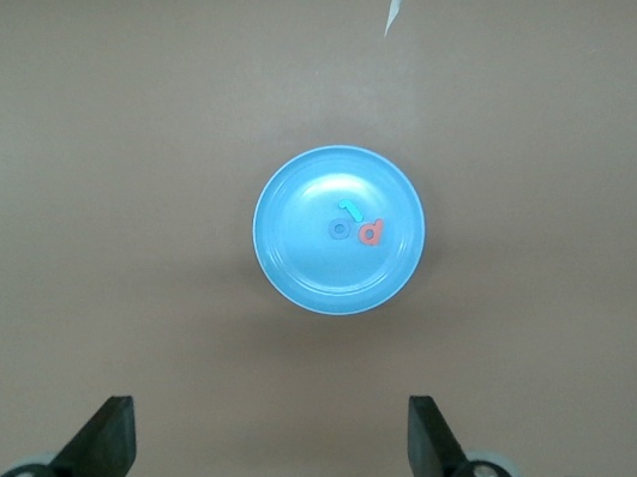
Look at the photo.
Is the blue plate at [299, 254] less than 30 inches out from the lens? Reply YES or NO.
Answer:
YES
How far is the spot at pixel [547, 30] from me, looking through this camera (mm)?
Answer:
around 522 millimetres
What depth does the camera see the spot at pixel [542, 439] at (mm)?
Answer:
around 587 millimetres
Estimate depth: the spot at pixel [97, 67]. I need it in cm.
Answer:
around 53.8 centimetres
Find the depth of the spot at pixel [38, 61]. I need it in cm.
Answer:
around 53.8 centimetres
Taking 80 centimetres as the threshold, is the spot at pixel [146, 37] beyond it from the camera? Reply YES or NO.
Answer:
NO
